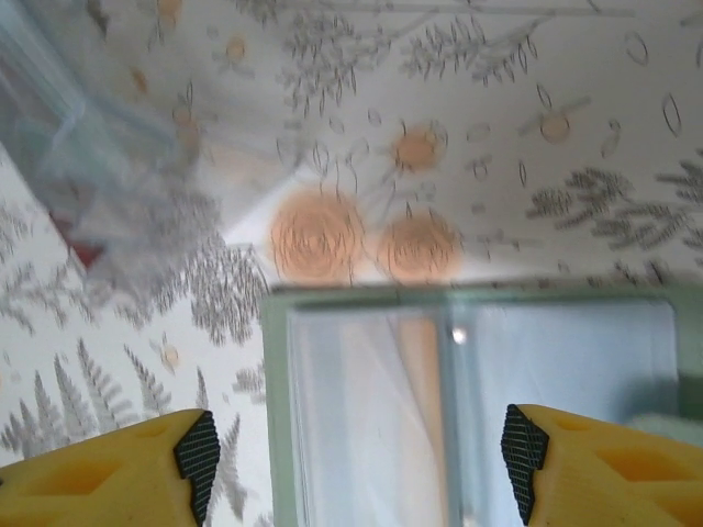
Question: Give the straight-line distance between the tan-orange credit card at (424, 395) and the tool tip. Give it in centimetres.
Answer: From the end effector fingertips to the tan-orange credit card at (424, 395) it is 8 centimeters.

Question: Tell me the distance between the camera and the paler card at (356, 416). Give it in centimetres.
Answer: From the viewpoint of this photo, the paler card at (356, 416) is 18 centimeters away.

